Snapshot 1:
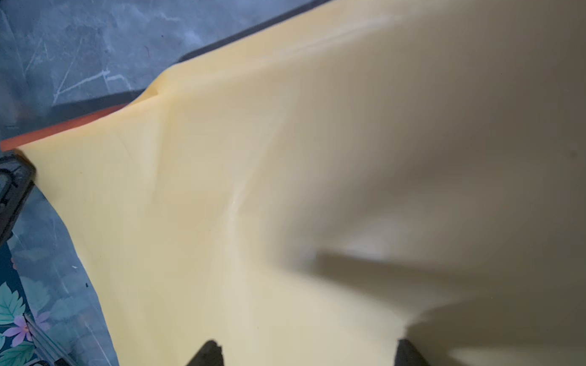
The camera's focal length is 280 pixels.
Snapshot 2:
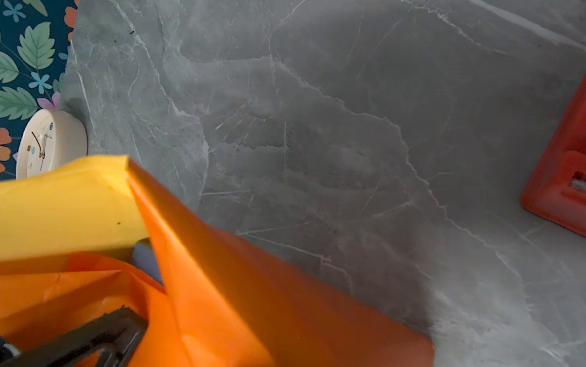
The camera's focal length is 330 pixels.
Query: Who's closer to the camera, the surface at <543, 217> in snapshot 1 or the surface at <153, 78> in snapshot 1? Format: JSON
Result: {"answer": "surface at <543, 217> in snapshot 1"}
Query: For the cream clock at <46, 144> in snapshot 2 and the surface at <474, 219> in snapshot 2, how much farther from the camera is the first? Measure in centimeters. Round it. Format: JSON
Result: {"answer_cm": 30}
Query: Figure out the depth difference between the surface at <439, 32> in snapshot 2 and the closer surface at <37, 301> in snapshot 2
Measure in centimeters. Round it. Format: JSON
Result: {"answer_cm": 9}
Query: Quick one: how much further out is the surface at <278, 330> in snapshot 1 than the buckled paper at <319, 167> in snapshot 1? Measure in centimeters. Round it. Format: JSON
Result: {"answer_cm": 3}
